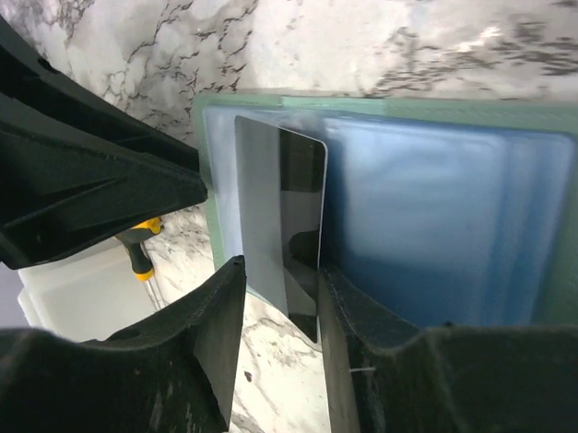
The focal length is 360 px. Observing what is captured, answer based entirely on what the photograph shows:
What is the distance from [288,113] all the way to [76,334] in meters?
0.25

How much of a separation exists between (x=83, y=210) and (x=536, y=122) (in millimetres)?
168

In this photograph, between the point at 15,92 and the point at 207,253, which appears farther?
the point at 207,253

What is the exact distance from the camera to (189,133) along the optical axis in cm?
19.5

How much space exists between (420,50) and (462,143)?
0.03 metres

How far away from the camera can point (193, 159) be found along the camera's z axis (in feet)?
0.61

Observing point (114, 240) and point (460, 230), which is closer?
point (460, 230)

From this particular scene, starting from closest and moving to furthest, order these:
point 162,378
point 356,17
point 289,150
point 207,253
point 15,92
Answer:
1. point 162,378
2. point 356,17
3. point 289,150
4. point 15,92
5. point 207,253

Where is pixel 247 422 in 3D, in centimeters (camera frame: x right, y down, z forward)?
(-3.1, 15.4, 26.7)

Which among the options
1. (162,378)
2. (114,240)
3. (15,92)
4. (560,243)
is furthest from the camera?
(114,240)

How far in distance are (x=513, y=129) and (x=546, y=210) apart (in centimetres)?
2.2

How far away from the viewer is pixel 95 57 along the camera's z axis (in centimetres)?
24.5

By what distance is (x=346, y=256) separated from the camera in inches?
5.32

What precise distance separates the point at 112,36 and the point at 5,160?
123 millimetres

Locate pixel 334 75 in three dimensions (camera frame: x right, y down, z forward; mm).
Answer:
(15, -48, 122)

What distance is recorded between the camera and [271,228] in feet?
0.50

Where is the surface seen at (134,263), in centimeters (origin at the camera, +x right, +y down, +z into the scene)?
(-12.3, 3.8, 28.7)

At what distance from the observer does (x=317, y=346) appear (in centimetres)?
17.8

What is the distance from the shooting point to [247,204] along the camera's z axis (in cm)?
16.6

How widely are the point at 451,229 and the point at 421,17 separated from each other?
6.0 cm

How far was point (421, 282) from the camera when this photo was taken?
0.384 ft

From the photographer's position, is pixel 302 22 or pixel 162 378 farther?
pixel 302 22

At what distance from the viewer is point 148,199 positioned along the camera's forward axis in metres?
0.16
